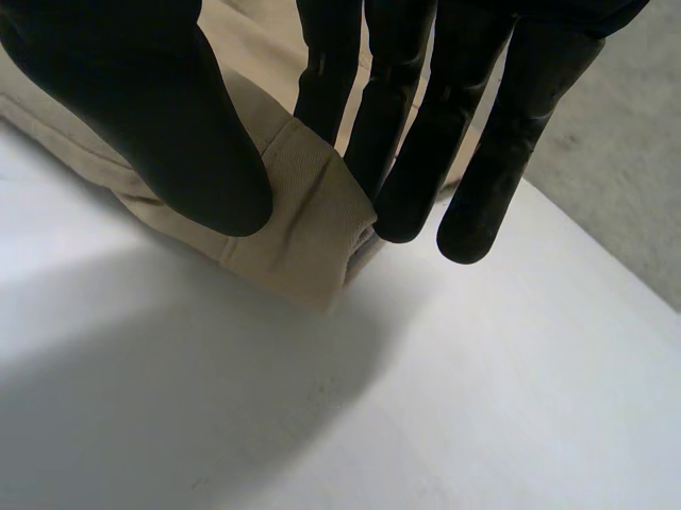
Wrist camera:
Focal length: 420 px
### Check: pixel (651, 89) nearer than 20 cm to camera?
no

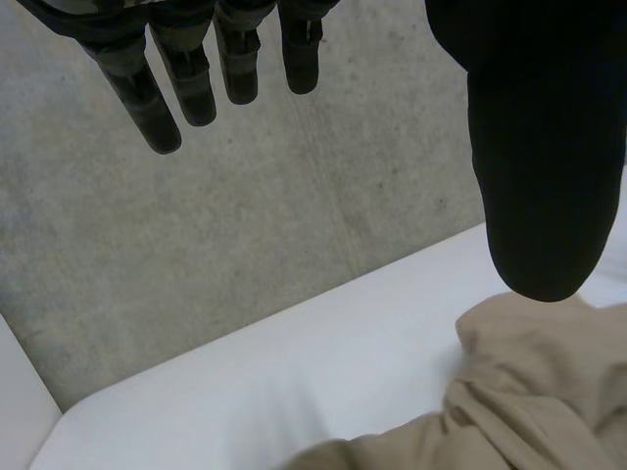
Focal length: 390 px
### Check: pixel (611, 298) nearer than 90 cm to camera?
yes

